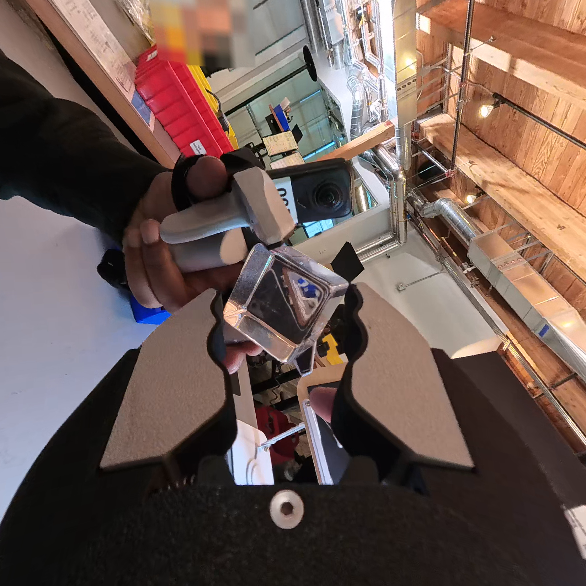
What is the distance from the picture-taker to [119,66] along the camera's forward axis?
658 mm

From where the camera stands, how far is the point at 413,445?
0.202ft

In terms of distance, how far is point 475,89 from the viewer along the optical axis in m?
3.624

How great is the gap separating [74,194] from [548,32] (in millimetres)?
3805

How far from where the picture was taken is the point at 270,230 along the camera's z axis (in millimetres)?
104

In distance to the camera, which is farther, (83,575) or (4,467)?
(4,467)

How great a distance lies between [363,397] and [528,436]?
0.663 meters

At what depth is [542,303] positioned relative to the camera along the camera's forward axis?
2784 mm

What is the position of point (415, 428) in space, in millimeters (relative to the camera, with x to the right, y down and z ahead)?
(28, 32, 65)

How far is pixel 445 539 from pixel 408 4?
4318 millimetres

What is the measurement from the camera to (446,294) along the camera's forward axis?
491.2 cm

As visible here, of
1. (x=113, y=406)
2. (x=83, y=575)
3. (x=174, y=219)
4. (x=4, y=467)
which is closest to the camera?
(x=83, y=575)

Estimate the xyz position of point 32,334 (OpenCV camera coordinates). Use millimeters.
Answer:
(-265, 43, 283)

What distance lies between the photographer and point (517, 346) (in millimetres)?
4132

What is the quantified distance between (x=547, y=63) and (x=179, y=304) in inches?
134.50

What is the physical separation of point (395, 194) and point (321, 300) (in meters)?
5.131

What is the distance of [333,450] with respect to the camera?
0.491 m

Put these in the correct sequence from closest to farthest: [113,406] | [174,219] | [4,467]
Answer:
1. [113,406]
2. [174,219]
3. [4,467]

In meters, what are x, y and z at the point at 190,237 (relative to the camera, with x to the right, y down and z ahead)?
(-0.047, -0.024, 0.130)

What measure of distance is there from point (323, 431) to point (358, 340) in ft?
1.582

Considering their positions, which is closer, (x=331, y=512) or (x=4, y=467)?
(x=331, y=512)

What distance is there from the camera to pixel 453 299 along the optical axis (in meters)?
4.826
